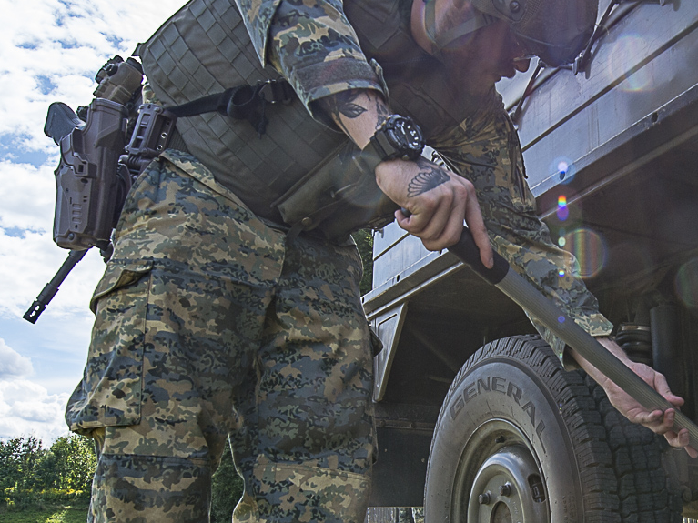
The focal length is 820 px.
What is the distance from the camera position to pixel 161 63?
190cm

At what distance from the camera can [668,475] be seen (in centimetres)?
197

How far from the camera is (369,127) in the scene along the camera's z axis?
151 centimetres

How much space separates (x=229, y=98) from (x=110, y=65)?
1.68ft

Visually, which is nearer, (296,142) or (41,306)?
(296,142)

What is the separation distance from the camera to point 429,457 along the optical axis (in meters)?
2.58

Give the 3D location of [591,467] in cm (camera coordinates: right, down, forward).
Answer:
(56, 48, 193)

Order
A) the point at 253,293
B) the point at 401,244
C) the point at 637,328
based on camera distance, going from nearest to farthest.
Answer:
the point at 253,293, the point at 637,328, the point at 401,244

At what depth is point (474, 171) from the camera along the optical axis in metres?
2.13

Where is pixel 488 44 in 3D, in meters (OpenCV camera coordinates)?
(0.32, -0.50, 1.96)

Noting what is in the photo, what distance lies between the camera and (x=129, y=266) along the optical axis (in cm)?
165

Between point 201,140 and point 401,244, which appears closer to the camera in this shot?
point 201,140

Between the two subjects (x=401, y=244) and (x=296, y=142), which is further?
(x=401, y=244)

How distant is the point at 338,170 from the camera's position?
1.74 meters

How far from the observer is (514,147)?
2181 millimetres

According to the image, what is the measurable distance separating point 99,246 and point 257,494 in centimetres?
73

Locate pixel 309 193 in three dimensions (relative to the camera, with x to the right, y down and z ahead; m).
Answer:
(-0.09, -0.15, 1.78)

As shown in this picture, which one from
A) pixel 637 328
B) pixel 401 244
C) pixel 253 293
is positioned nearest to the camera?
pixel 253 293

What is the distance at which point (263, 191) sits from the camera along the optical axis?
177cm

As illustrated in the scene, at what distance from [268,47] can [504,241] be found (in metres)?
0.78

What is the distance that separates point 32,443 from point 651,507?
138ft

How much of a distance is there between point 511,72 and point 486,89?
3.1 inches

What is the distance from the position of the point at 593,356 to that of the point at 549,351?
36cm
